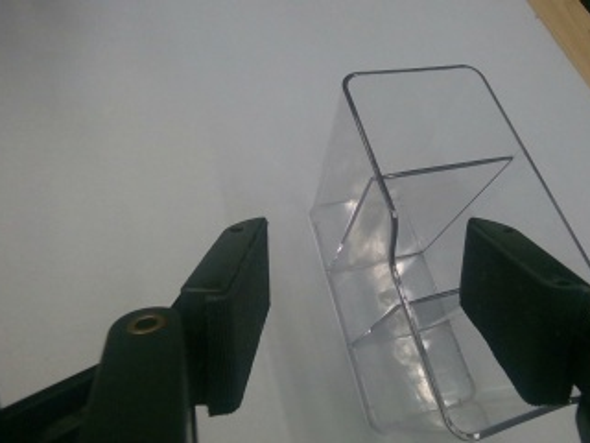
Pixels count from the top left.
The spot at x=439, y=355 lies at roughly 21.0 centimeters from the camera.
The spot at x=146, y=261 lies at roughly 21.5 centimeters from the camera.
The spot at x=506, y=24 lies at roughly 35.2 centimeters from the camera.
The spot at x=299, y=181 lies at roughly 25.0 centimeters from the camera.
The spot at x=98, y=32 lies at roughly 28.4 centimeters from the camera.
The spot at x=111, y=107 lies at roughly 25.7 centimeters from the camera.
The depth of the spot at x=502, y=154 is 15.6 centimeters.
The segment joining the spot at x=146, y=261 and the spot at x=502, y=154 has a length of 17.8 centimeters.
